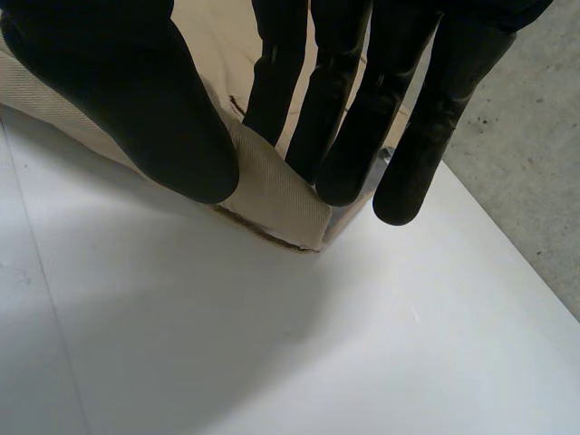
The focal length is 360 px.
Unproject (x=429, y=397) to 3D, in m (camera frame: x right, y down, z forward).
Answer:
(0.087, 0.112, 0.217)

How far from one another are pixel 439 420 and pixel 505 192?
39.3 centimetres

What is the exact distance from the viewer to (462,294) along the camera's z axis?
0.955ft

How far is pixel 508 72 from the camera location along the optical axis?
0.486 m

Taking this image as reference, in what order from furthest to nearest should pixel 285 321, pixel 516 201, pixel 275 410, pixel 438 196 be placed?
1. pixel 516 201
2. pixel 438 196
3. pixel 285 321
4. pixel 275 410

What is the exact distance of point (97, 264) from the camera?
6.32 inches

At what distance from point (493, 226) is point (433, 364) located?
1.049 feet

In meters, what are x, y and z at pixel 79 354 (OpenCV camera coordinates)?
(-0.081, 0.055, 0.138)

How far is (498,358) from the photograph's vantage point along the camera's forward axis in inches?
10.77

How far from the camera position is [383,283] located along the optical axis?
0.821 feet

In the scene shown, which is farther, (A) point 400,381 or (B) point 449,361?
(B) point 449,361

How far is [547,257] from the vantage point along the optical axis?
47.3 centimetres

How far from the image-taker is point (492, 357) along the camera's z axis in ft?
0.886

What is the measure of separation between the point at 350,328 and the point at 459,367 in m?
0.096

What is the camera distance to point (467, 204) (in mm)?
473

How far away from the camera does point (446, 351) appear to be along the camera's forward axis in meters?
0.248

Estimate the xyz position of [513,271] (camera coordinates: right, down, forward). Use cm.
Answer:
(26.4, 6.6, 41.3)

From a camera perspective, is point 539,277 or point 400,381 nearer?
point 400,381

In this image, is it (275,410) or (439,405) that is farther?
(439,405)

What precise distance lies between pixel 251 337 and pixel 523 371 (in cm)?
24.1

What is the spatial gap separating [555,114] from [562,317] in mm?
255

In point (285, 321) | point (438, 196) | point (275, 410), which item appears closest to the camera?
point (275, 410)

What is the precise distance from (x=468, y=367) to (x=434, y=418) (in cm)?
6.0
